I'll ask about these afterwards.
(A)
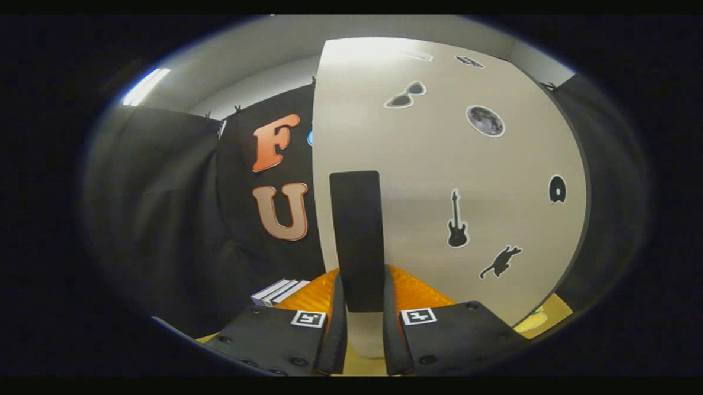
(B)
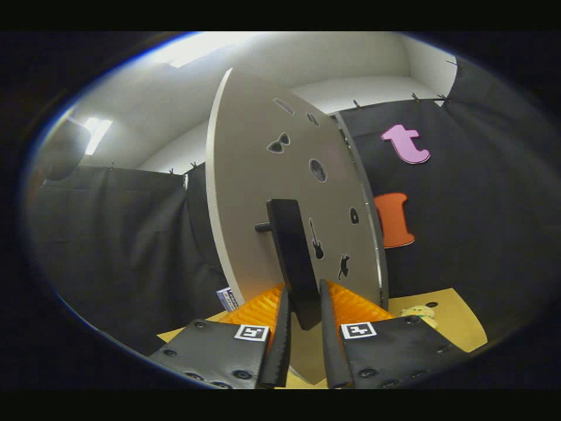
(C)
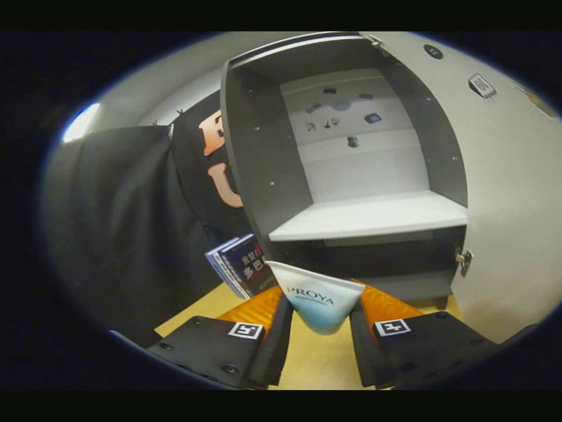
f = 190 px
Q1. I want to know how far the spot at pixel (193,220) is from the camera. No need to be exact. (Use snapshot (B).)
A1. 55 in.

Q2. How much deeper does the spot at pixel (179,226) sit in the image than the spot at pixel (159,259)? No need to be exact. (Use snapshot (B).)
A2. 9 in.

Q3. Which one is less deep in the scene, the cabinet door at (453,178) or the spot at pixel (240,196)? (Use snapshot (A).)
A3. The cabinet door at (453,178).

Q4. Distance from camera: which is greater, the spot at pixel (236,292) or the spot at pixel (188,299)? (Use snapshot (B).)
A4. The spot at pixel (188,299).

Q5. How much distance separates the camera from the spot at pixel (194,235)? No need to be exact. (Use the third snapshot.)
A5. 44 in.

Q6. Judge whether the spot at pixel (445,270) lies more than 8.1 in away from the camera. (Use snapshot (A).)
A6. No.

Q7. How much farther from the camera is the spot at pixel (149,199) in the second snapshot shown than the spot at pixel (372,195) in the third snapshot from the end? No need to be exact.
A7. 41 in.

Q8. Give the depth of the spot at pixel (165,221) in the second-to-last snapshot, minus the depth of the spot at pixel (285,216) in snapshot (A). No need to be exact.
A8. 16 in.

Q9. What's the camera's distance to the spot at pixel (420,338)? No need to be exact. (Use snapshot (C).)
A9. 2 in.

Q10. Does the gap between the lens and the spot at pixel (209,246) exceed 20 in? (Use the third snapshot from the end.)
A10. Yes.

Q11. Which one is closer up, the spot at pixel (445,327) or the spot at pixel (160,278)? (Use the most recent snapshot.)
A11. The spot at pixel (445,327).

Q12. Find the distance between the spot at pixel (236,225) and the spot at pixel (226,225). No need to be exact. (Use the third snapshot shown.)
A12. 3 in.

